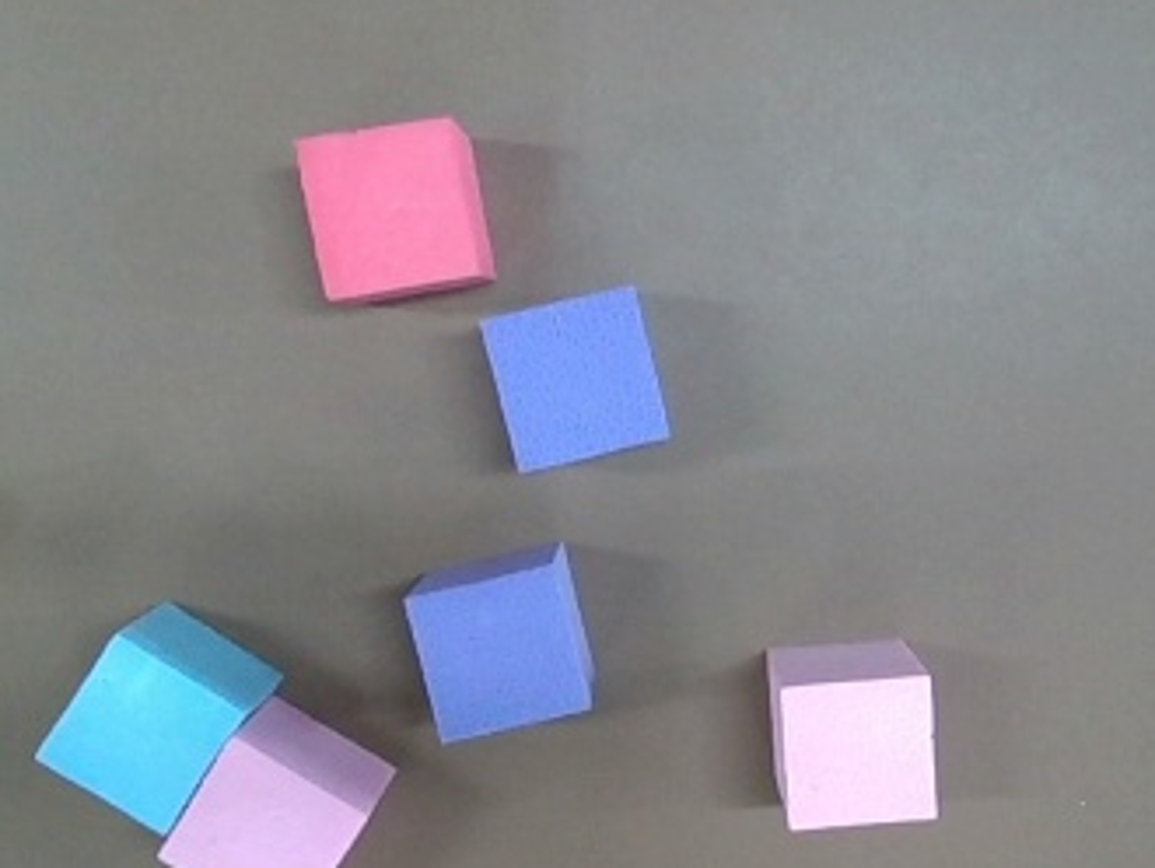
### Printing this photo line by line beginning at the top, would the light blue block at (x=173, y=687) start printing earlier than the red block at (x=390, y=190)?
No.

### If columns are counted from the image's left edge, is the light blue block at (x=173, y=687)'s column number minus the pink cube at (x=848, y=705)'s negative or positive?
Negative.

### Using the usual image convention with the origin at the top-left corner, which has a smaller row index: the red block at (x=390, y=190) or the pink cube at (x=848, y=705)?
The red block.

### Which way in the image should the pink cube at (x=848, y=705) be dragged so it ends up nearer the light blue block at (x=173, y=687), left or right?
Left.

